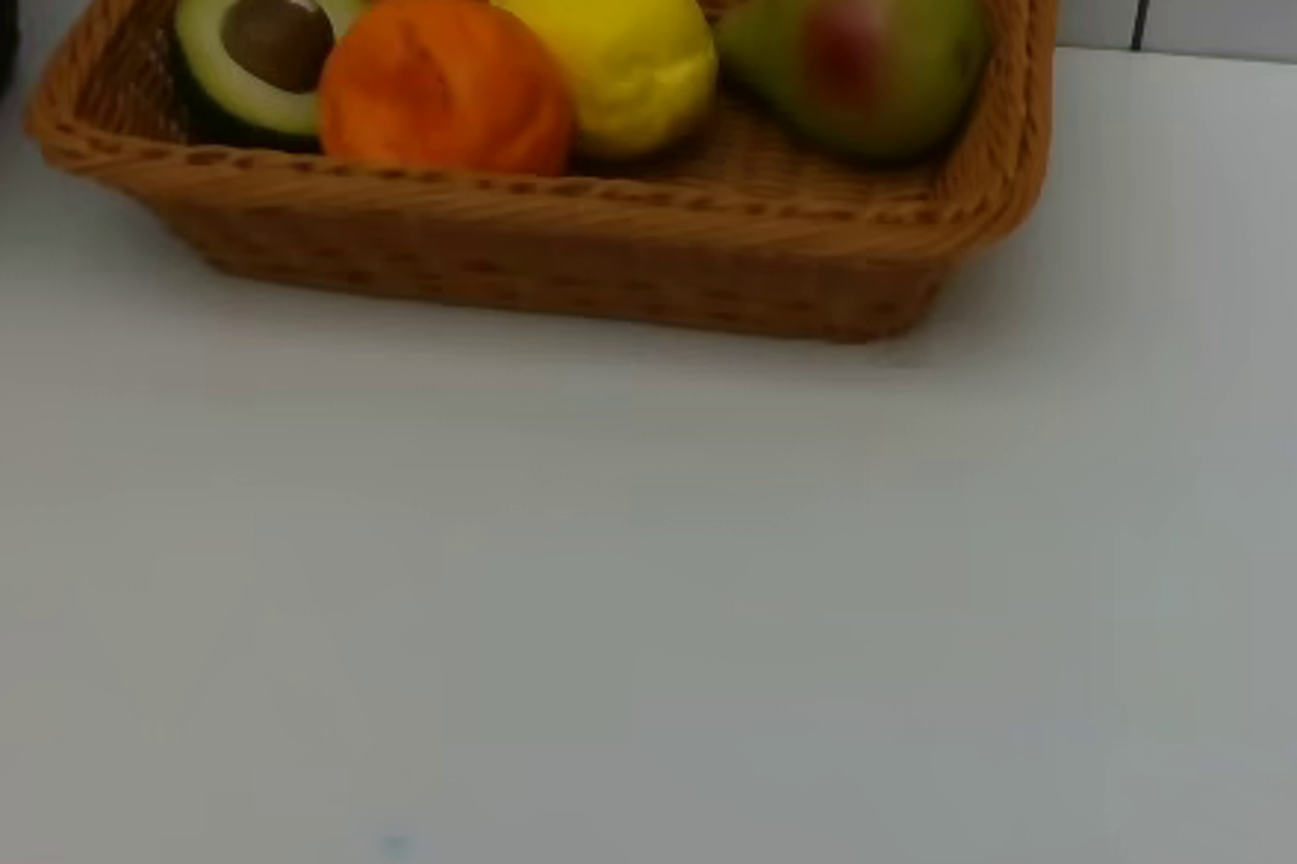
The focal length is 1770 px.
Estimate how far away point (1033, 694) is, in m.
0.440
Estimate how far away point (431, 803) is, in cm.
41.5
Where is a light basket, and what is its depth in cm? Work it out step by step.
Position in the image: (558, 243)
Opposite edges: (62, 43), (1049, 125)
Apparent size = sqrt((1049 - 62)^2 + (125 - 43)^2) = 990 px
Actual size ≈ 28.6 cm
Distance = focal length * actual size / apparent size = 1770 * 28.6 / 990 = 51.1 cm
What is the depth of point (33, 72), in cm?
63.1
